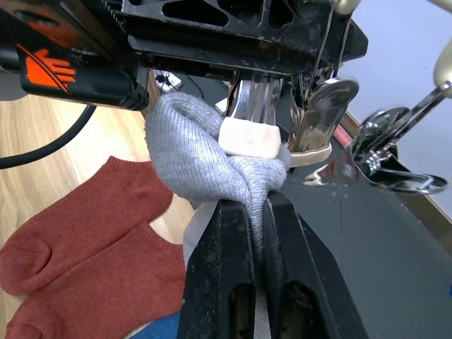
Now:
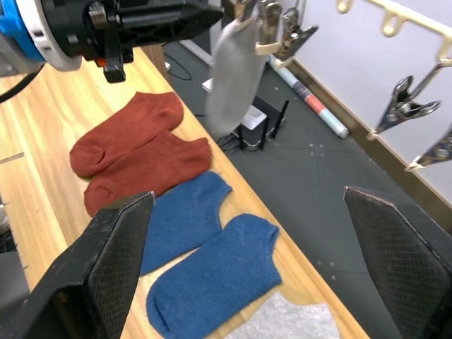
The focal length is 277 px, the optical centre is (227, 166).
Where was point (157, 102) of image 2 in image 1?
[136, 175]
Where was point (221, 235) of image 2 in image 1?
out of view
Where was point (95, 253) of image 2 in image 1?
on the gripper
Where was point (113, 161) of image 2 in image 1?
[59, 274]
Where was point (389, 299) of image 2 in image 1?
on the gripper
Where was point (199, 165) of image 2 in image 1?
hidden
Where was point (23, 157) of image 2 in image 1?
out of view
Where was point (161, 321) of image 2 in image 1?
out of view
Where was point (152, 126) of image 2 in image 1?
[125, 213]
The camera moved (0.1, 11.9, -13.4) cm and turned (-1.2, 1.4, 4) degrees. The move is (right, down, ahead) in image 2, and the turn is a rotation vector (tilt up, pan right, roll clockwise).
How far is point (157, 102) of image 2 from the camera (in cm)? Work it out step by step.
Same point in image 1: (136, 175)
Lens distortion: small
With the camera's turn undone = (136, 175) rotated by (1.2, -1.4, -4) degrees = (129, 176)
Disparity in y = 176 - 102 = 74 px
Pixels from centre = 176 - 166 = 10 px
Depth = (focal length * move down - pixels from centre * move ahead) / disparity = (277 * 11.9 - 10 * (-13.4)) / 74 = (3296.3 - (-134)) / 74 = 3430.3 / 74 = 46.4 cm
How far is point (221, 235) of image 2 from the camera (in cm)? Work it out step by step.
Same point in image 1: out of view, so can't triangulate
Estimated depth: about 35.6 cm
